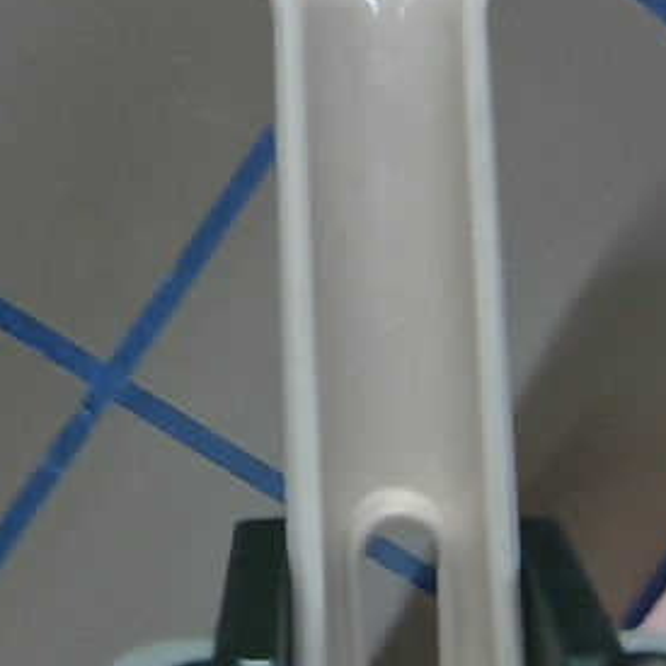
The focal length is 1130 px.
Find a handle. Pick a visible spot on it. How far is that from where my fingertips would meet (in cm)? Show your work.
Where the fingertips would meet: pixel (395, 587), depth ≈ 16.0 cm
Handle: pixel (395, 352), depth ≈ 15.5 cm
Ahead = object depth − fingertip depth = 15.5 − 16.0 = -0.5 cm
Right of the fingertips ≈ 0.0 cm
Down from the fingertips ≈ -3.4 cm
Distance = √(ahead² + right² + down²) = √((-0.5)² + 0.0² + (-3.4)²) = 3.4 cm
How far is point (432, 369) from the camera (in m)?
0.155
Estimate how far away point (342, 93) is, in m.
0.158
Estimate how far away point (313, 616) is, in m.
0.132
